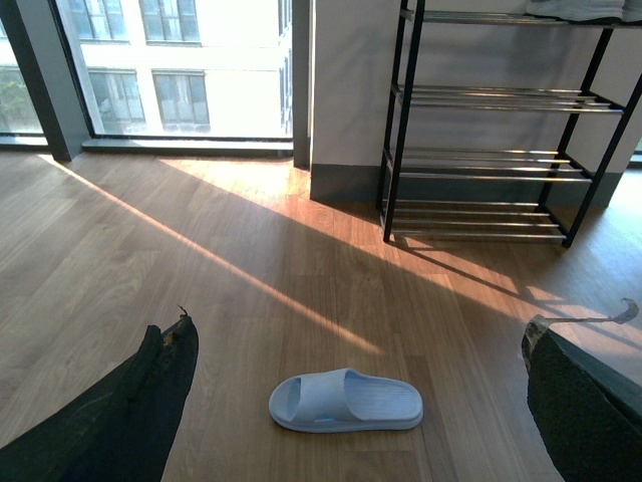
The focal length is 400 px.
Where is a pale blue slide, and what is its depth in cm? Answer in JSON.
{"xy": [337, 401], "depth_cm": 60.9}
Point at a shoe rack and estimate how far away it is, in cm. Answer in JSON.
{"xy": [406, 216], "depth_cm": 116.8}
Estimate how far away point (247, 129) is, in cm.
170.5
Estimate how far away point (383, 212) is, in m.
1.175
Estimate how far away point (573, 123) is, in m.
1.128
